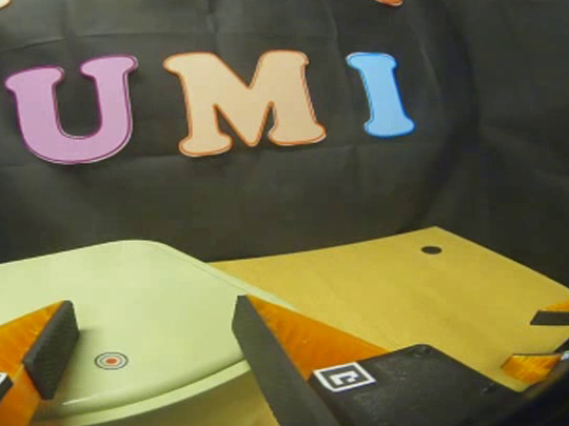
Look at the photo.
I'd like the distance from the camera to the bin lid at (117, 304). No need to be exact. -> Around 7 inches.
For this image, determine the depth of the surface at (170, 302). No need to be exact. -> Around 7 inches.
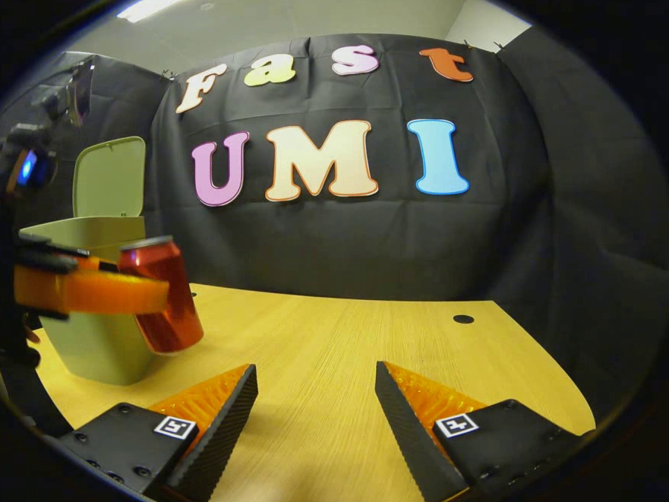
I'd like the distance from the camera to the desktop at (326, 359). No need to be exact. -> Around 14 inches.
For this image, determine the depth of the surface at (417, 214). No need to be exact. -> Around 26 inches.
